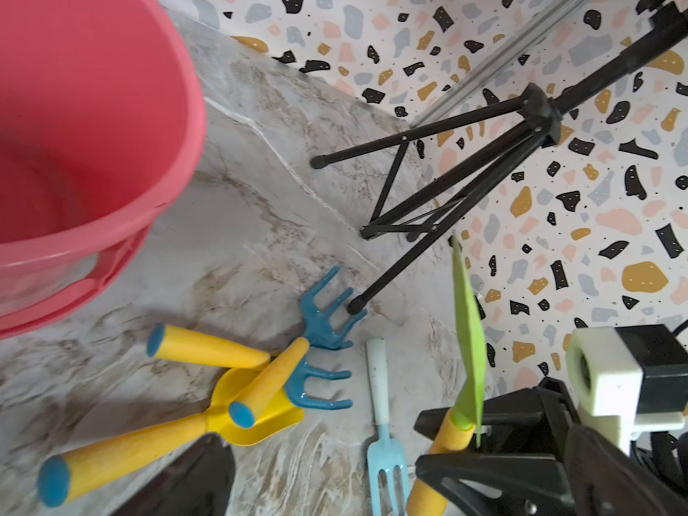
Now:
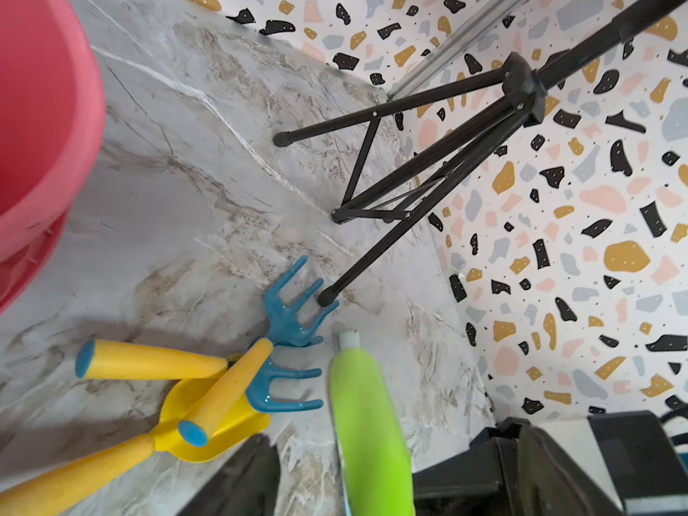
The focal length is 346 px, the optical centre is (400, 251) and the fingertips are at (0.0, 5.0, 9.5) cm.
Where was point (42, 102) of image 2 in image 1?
[154, 119]
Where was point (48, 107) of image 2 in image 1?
[159, 123]
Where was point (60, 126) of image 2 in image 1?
[171, 137]
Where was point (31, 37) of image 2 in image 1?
[153, 69]
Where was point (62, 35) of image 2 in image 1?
[179, 67]
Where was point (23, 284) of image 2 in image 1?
[121, 267]
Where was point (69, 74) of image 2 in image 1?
[182, 97]
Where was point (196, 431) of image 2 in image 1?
[245, 413]
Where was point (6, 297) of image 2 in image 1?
[111, 276]
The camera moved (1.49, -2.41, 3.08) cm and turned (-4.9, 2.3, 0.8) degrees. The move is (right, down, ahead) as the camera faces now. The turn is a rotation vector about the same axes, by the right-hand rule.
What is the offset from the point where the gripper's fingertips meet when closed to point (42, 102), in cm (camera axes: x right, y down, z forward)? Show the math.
Same point in image 1: (154, 119)
Lens distortion: small
Corrected for the turn = (154, 119) rotated by (4.9, -2.3, -0.8) degrees = (120, 83)
Shift in x = 120 - 42 = 78 px
Pixels from centre = 120 - 400 = -280 px
Depth = (focal length * move right - pixels from centre * move ahead) / shift = (346 * 1.49 - (-280) * 3.08) / 78 = (515.54 - (-862.4)) / 78 = 1377.94 / 78 = 17.7 cm
Right of the camera ~ -18.3 cm
Down from the camera ~ -7.2 cm
Offset = (right, down, depth) - fingertips = (-18.3, -7.2, 17.7) - (0.0, 5.0, 9.5) = (-18.3, -12.2, 8.2) cm
Is that point where the fingertips would close? no
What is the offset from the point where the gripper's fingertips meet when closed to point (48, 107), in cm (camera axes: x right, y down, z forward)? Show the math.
Same point in image 1: (159, 123)
Lens distortion: small
Corrected for the turn = (159, 123) rotated by (4.9, -2.3, -0.8) degrees = (126, 87)
Shift in x = 126 - 48 = 78 px
Pixels from centre = 126 - 400 = -274 px
Depth = (focal length * move right - pixels from centre * move ahead) / shift = (346 * 1.49 - (-274) * 3.08) / 78 = (515.54 - (-843.92)) / 78 = 1359.46 / 78 = 17.4 cm
Right of the camera ~ -17.7 cm
Down from the camera ~ -6.9 cm
Offset = (right, down, depth) - fingertips = (-17.7, -6.9, 17.4) - (0.0, 5.0, 9.5) = (-17.7, -11.9, 7.9) cm
Is that point where the fingertips would close? no
